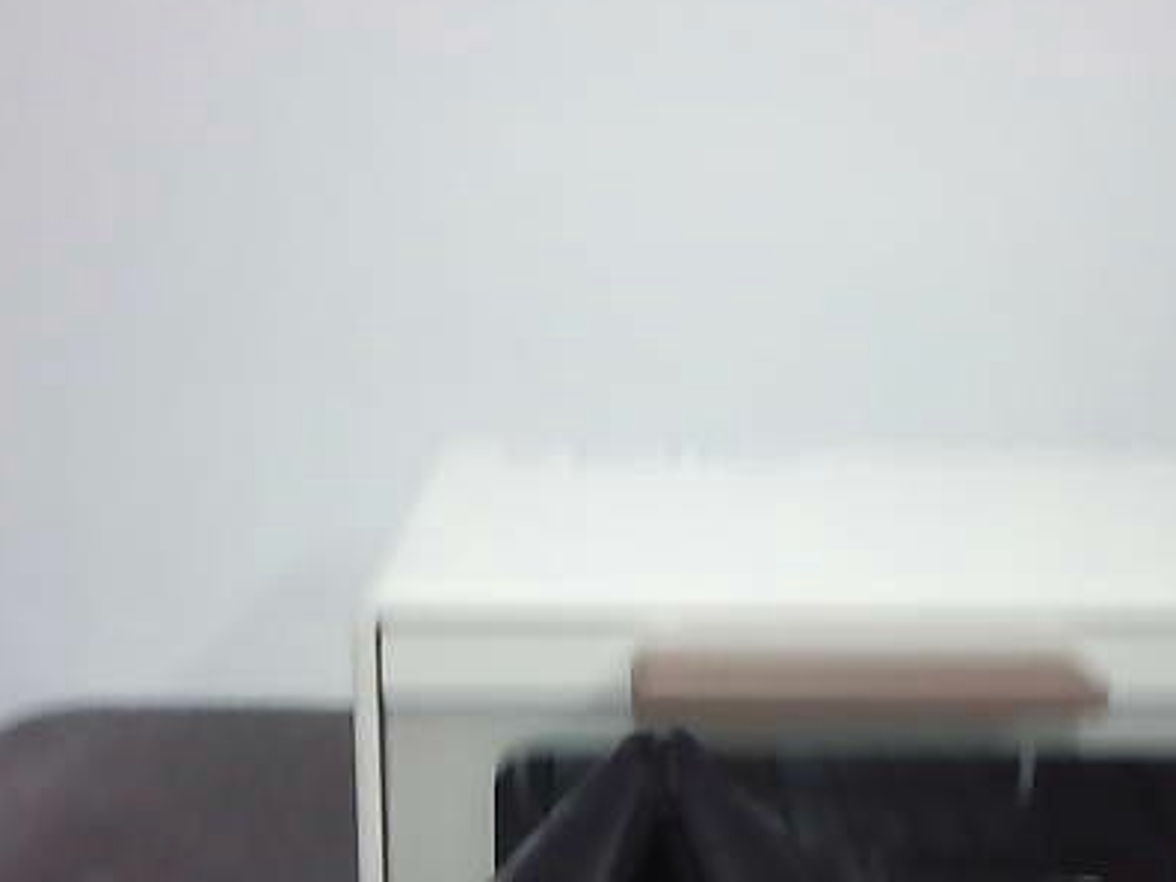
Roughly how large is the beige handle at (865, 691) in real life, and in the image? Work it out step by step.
Real size ~ 13.8 cm
Endpoints: (632, 688), (1105, 696)
Size in pixels = sqrt((1105 - 632)**2 + (696 - 688)**2) = 473 px
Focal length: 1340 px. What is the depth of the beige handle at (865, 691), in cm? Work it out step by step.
Distance from the camera = focal length * real size / size in pixels = 1340 * 13.8 / 473 = 39.1 cm
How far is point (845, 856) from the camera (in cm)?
42.6
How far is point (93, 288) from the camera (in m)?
0.774
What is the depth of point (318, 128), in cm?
74.9
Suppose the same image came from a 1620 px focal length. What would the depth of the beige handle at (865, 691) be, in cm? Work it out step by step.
Distance from the camera = focal length * real size / size in pixels = 1620 * 13.8 / 473 = 47.3 cm
